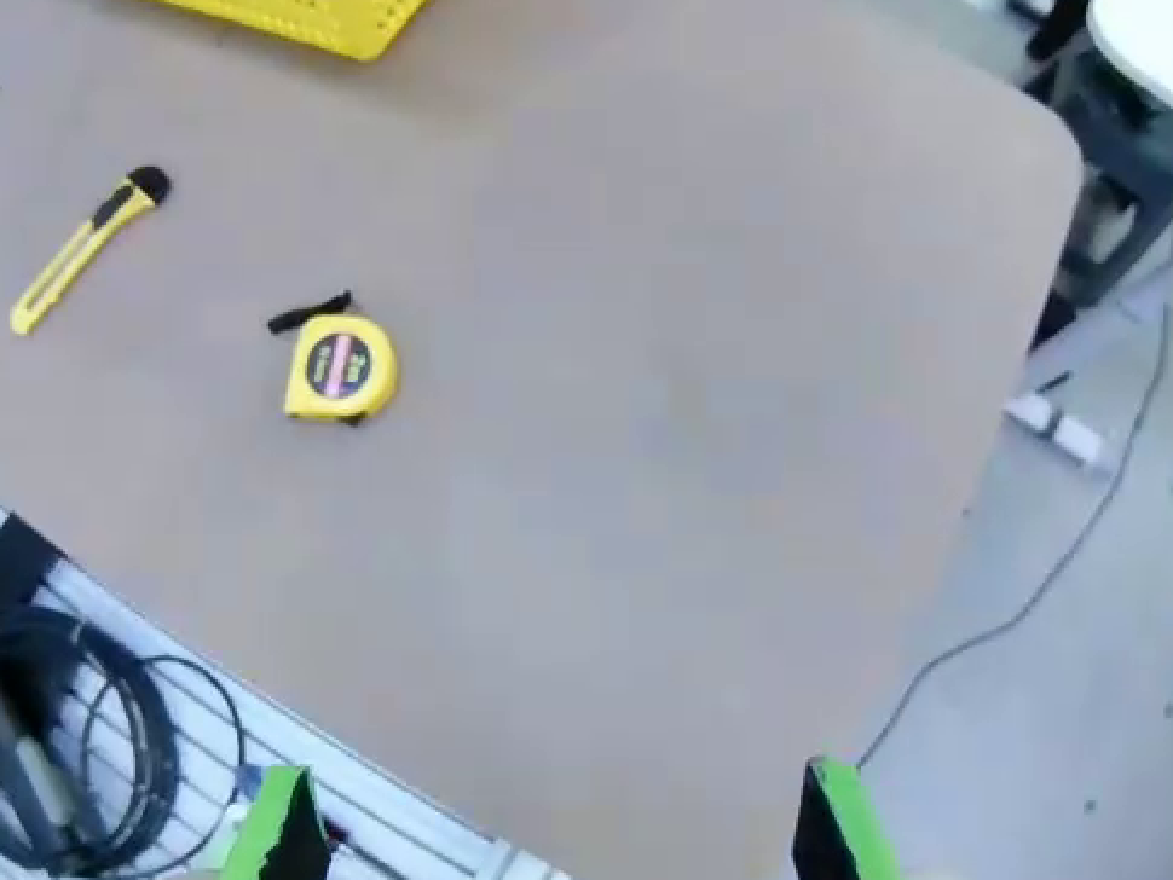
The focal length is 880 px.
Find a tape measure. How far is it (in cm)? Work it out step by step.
Pixel: (344, 373)
Opposite edges: (289, 378), (390, 344)
Size in pixels = √((390 − 289)² + (378 − 344)²) = 107 px
Real size ≈ 6.1 cm
Depth = focal length × real size ÷ size in pixels = 880 × 6.1 ÷ 107 = 50.2 cm
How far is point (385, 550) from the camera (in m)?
0.480
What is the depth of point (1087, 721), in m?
1.347
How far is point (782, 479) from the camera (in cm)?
47.8
